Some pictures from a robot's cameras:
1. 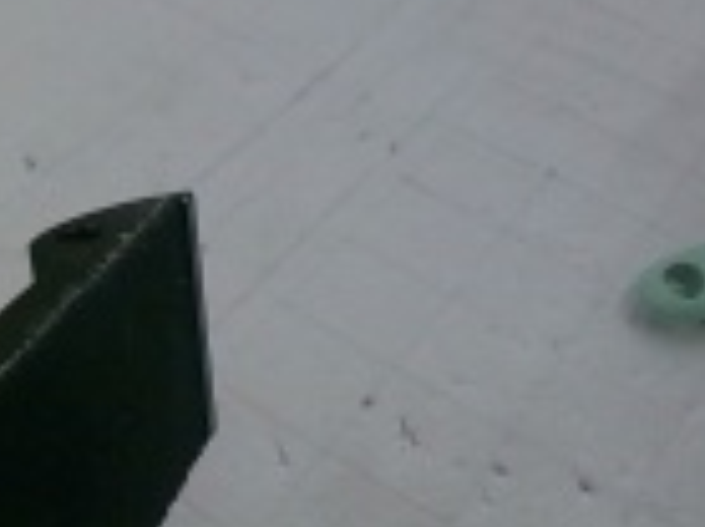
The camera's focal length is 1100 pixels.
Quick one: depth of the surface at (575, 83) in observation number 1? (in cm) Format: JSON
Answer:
{"result_cm": 24.7}
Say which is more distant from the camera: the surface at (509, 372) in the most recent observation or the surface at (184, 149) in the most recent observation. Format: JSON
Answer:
{"result": "surface at (184, 149) in the most recent observation"}
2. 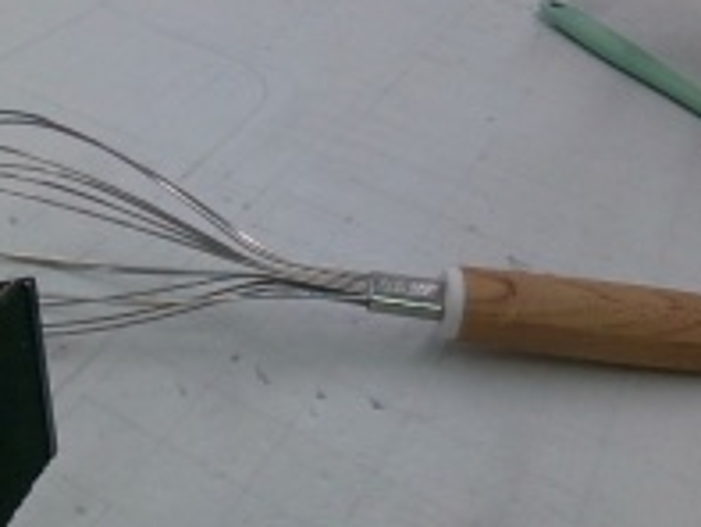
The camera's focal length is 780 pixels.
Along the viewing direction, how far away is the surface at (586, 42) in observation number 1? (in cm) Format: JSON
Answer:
{"result_cm": 25.8}
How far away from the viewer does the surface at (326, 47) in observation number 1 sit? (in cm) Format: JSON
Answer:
{"result_cm": 25.3}
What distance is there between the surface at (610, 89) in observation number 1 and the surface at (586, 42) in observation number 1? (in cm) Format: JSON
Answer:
{"result_cm": 1.7}
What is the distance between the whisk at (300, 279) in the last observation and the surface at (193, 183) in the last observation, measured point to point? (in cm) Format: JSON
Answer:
{"result_cm": 6.5}
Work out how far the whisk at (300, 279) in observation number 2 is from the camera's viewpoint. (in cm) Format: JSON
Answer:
{"result_cm": 21.5}
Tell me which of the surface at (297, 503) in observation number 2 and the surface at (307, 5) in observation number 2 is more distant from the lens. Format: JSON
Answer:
{"result": "surface at (307, 5) in observation number 2"}
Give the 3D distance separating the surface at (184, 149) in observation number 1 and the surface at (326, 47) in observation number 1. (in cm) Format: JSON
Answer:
{"result_cm": 4.4}
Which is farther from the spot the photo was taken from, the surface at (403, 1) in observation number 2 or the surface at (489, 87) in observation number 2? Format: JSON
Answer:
{"result": "surface at (403, 1) in observation number 2"}
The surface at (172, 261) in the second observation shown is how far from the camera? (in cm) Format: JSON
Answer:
{"result_cm": 23.0}
